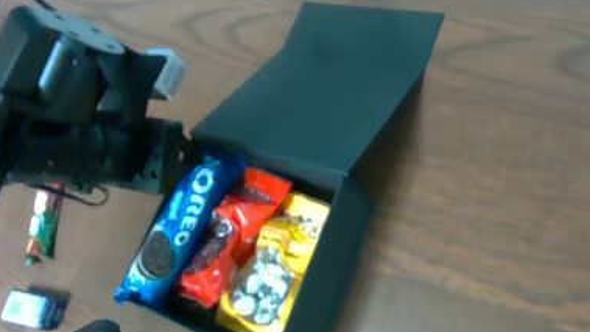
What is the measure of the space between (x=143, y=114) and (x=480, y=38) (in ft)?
1.18

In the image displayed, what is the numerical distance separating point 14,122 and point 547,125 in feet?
1.48

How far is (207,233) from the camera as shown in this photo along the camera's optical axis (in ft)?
1.77

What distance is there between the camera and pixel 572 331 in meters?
0.40

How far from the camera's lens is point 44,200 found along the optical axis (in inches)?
29.24

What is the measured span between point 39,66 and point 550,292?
0.43 m

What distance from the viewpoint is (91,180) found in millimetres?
431

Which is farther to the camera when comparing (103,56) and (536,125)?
(536,125)

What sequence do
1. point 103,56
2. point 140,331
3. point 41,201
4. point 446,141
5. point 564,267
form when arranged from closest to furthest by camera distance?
point 103,56, point 564,267, point 446,141, point 140,331, point 41,201

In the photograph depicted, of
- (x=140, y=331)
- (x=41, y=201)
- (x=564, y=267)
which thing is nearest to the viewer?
(x=564, y=267)

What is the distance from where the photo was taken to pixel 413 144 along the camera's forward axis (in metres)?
0.53

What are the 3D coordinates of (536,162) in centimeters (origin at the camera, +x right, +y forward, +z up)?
(23.4, 46.3, 0.3)

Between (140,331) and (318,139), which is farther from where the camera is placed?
(140,331)

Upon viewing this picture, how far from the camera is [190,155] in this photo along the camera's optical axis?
53.7 cm

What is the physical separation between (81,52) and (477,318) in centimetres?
38.2

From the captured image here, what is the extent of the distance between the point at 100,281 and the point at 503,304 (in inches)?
18.99

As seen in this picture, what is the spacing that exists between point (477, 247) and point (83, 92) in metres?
0.35

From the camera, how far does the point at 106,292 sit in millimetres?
648

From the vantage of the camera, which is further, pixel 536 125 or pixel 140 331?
pixel 140 331

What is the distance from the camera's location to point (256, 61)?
2.251ft

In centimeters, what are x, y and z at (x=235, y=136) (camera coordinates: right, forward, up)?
(-5.9, 54.2, 3.1)

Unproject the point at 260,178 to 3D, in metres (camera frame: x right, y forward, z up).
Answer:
(-0.034, 0.545, -0.013)

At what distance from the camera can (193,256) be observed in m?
0.53
